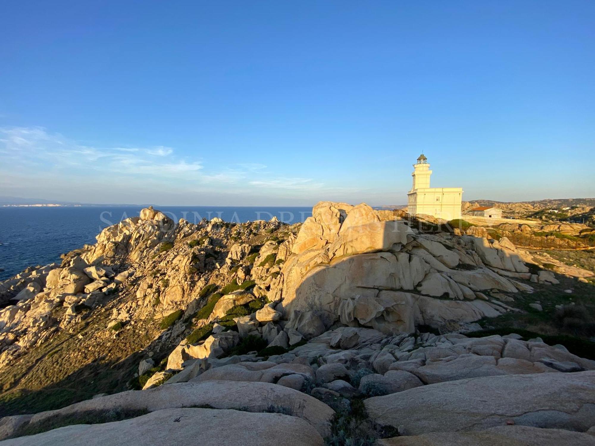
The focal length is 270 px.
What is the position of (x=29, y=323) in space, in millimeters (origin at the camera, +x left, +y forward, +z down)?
(28695, 28859, 10763)

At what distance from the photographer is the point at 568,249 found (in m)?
38.7

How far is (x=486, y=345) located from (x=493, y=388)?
4.92m

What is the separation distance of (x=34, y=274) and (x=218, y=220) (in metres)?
28.2

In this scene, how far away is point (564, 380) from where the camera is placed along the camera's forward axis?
23.4 feet

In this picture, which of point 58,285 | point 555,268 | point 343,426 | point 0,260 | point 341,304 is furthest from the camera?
point 0,260

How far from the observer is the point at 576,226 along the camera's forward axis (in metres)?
45.8

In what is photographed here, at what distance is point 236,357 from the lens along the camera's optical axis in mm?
14391

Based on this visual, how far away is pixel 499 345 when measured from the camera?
1130 cm

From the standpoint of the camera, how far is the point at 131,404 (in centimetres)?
860

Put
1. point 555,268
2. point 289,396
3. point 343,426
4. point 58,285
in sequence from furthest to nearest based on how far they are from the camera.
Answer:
point 58,285, point 555,268, point 289,396, point 343,426

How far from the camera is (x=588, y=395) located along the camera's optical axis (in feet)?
20.9

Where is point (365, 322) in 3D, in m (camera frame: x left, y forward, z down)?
(-4.31, 17.12, 6.31)

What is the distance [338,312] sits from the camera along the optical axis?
18422 millimetres

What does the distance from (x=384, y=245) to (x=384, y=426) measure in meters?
15.5

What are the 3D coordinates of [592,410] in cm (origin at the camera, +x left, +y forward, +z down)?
(-644, 589, 410)

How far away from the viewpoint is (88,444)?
6.00m

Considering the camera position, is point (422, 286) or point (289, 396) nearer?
point (289, 396)

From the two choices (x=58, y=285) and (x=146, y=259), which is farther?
(x=146, y=259)

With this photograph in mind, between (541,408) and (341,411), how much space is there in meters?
4.57

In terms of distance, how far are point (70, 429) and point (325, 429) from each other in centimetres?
700

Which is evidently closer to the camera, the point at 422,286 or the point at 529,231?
the point at 422,286

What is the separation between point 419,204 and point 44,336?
57.9 metres
